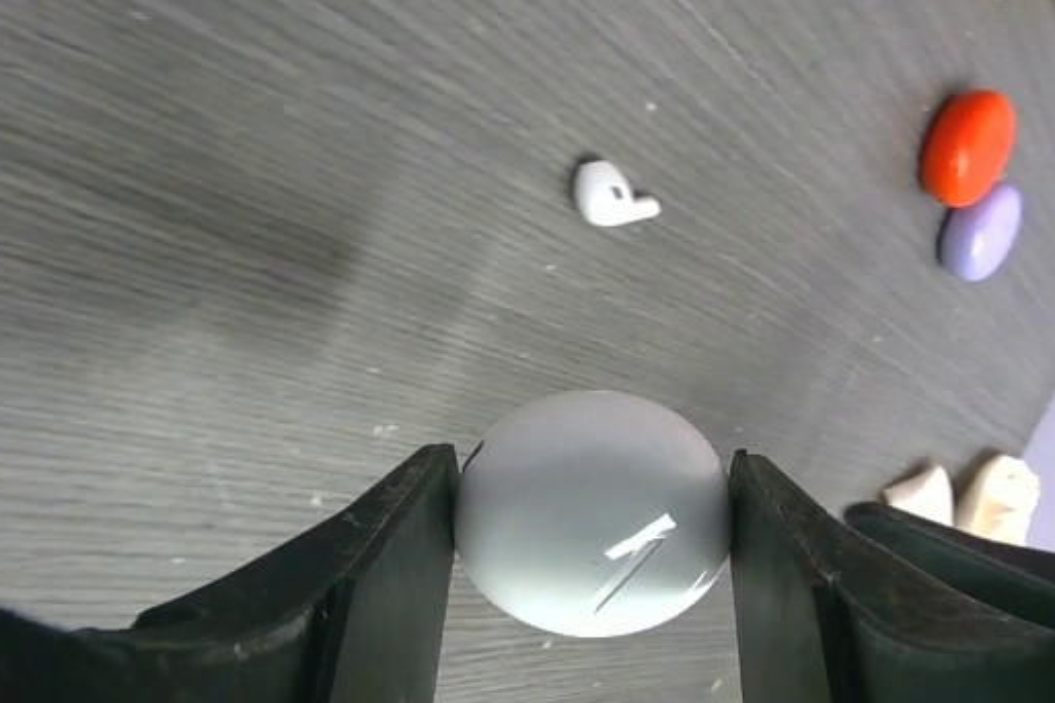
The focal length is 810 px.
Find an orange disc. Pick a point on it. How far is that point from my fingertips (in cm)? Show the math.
Where the fingertips would meet: pixel (584, 468), depth ~ 14.9 cm
Orange disc: pixel (973, 132), depth ~ 32.6 cm
Forward = object depth - fingertip depth = 32.6 - 14.9 = 17.7 cm
Right of the fingertips ~ 15.6 cm
Down from the fingertips ~ -11.7 cm
Straight-line distance = sqrt(forward**2 + right**2 + down**2) = sqrt(17.7**2 + 15.6**2 + (-11.7)**2) = 26.3 cm
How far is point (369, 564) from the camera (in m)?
0.09
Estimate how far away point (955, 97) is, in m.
0.34
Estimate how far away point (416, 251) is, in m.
0.19
